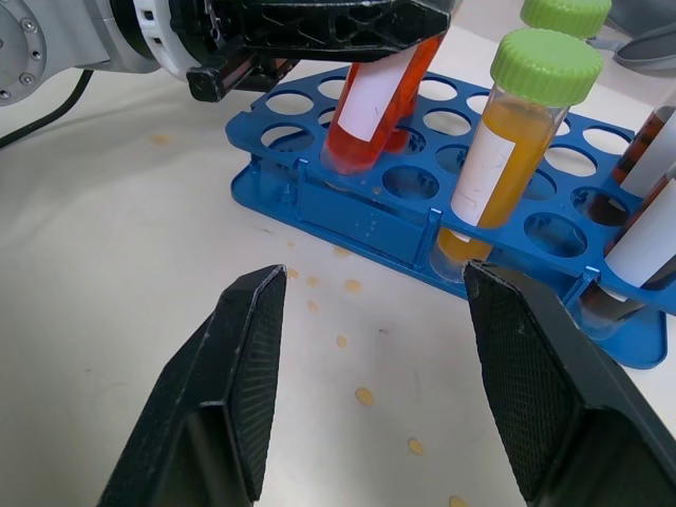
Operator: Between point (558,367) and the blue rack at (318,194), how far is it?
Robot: 163 millimetres
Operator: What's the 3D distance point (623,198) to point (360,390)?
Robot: 166 millimetres
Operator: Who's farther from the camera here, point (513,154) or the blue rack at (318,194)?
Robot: the blue rack at (318,194)
